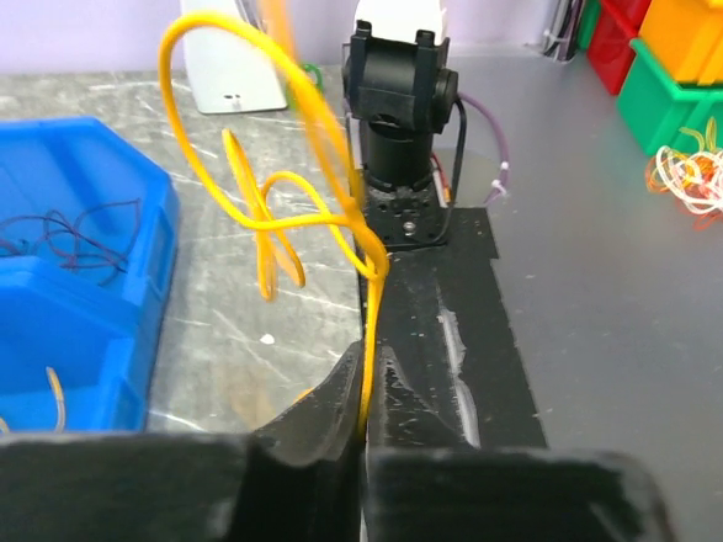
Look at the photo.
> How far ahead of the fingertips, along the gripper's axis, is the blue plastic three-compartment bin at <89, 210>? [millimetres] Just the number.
228
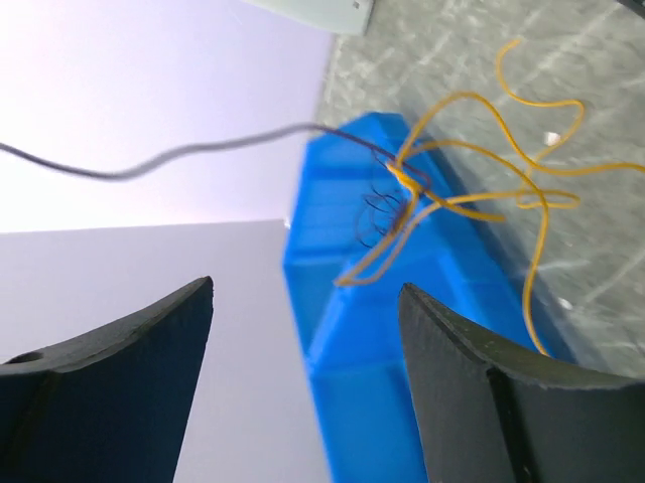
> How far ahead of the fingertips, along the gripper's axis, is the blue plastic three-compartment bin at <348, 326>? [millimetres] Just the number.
83
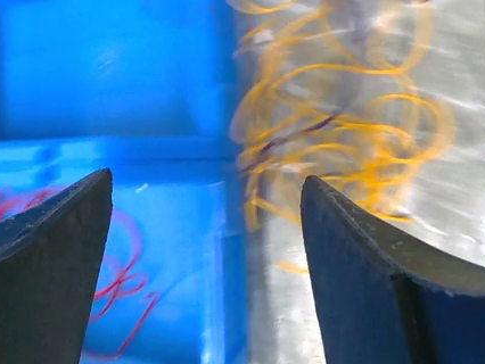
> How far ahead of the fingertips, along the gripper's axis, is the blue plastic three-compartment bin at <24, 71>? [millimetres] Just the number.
189
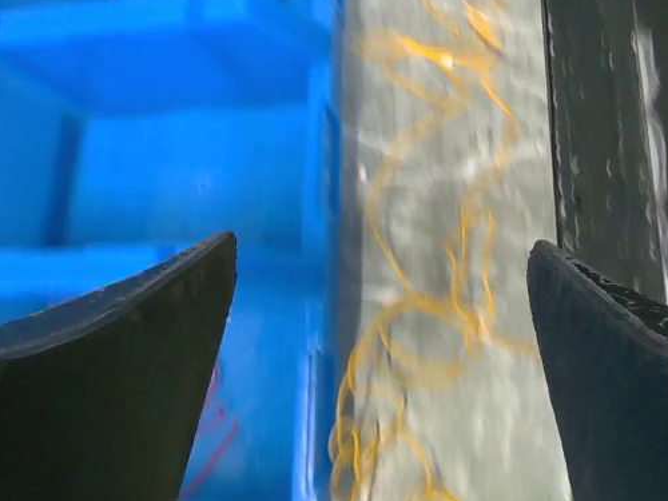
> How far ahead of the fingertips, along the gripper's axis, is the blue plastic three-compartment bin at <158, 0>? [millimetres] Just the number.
195
